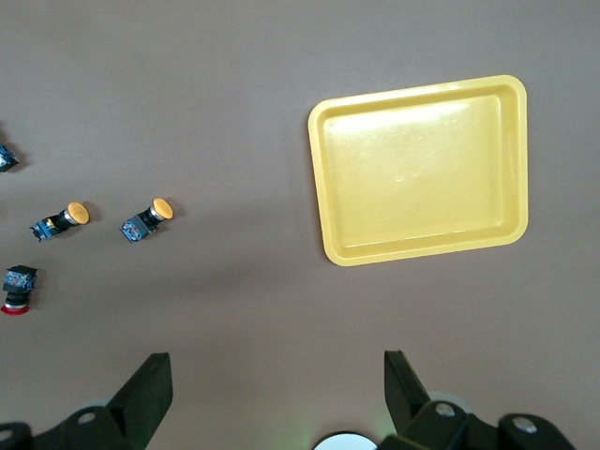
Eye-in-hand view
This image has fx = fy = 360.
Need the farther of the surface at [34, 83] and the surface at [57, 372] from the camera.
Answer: the surface at [57, 372]
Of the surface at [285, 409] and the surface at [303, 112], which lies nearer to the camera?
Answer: the surface at [303, 112]
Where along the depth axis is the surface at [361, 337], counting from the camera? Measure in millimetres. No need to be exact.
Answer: 652 millimetres
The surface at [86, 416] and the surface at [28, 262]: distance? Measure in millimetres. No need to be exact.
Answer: 661 millimetres
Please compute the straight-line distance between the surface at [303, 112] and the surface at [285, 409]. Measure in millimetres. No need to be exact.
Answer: 537 millimetres
